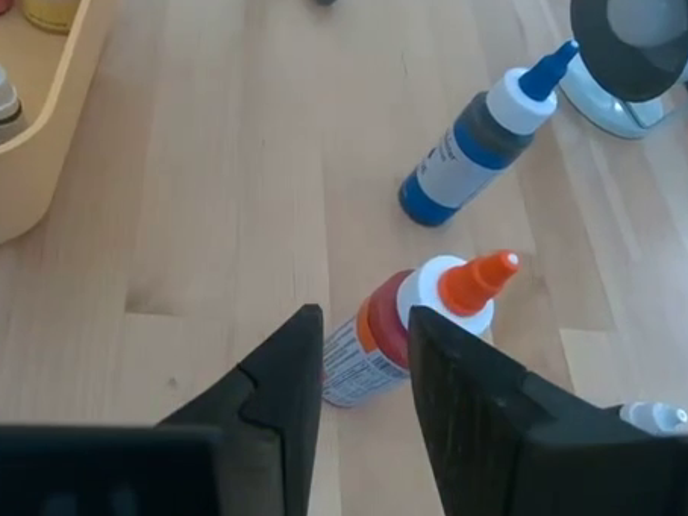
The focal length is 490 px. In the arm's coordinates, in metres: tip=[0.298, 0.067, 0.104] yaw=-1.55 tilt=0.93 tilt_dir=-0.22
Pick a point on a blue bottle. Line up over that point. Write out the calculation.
Blue bottle: at (490, 134)
Going straight down, the gripper lands at: (263, 433)
Error right in the picture ≈ 0.080 m
Error up in the picture ≈ 0.118 m
Picture right, in the arm's axes = (cos(yaw), sin(yaw)) = (cos(-1.55), sin(-1.55)) = (0.021, -1.000)
Picture up, in the arm's axes = (-sin(yaw), cos(yaw)) = (1.000, 0.021)
Move = error right × picture right + error up × picture up = 0.080 × (0.021, -1.000) + 0.118 × (1.000, 0.021) = (0.120, -0.078) m
New position = tip + move = (0.298, 0.067) + (0.120, -0.078) = (0.418, -0.011) m
Length of the move = √(0.120² + (-0.078)²) = 0.143 m
Lined up to begin with (within 0.02 m)? 0.143 ≥ 0.02, so no
